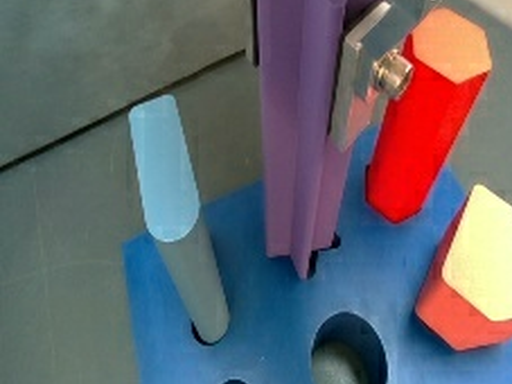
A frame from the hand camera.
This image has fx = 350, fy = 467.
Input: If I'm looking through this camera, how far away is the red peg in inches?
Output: 7.2 inches
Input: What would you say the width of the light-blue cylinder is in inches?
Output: 0.8 inches
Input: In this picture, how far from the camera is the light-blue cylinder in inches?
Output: 5.1 inches
